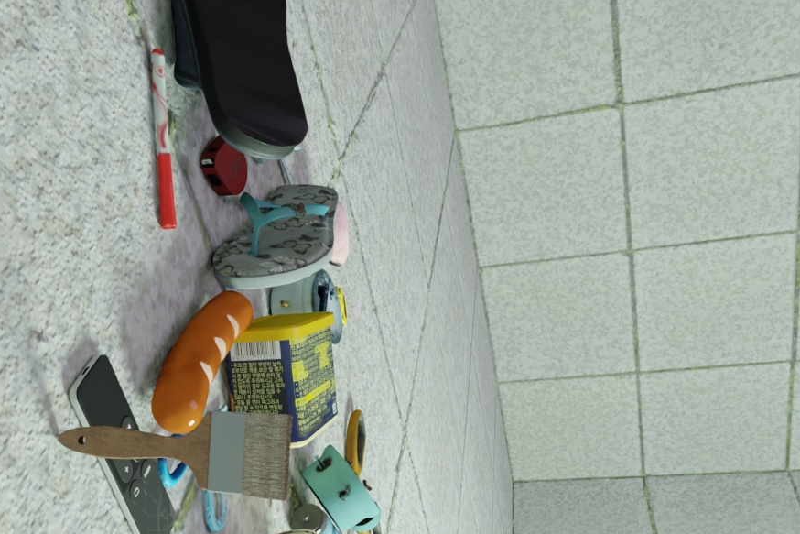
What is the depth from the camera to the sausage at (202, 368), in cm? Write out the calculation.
Edge pixels: (233, 291), (164, 430)
True span across the line of sight ≈ 11.9 cm
Span in pixels = √((233 − 164)² + (430 − 291)²) = 155 px
Focal length ≈ 840 px
Distance = focal length × true span ÷ span in pixels = 840 × 11.9 ÷ 155 = 64.5 cm
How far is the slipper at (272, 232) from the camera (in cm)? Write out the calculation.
Edge pixels: (211, 256), (332, 255)
True span across the line of sight ≈ 11.4 cm
Span in pixels = √((332 − 211)² + (256 − 255)²) = 121 px
Distance = focal length × true span ÷ span in pixels = 840 × 11.4 ÷ 121 = 79.1 cm
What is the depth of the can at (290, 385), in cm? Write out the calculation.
Edge pixels: (291, 313), (291, 447)
True span across the line of sight ≈ 12.3 cm
Span in pixels = 447 − 313 = 134 px
Distance = focal length × true span ÷ span in pixels = 840 × 12.3 ÷ 134 = 77.1 cm
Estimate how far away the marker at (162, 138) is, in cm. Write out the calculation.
Edge pixels: (158, 48), (168, 229)
True span across the line of sight ≈ 14.0 cm
Span in pixels = √((168 − 158)² + (229 − 48)²) = 181 px
Distance = focal length × true span ÷ span in pixels = 840 × 14.0 ÷ 181 = 65.0 cm
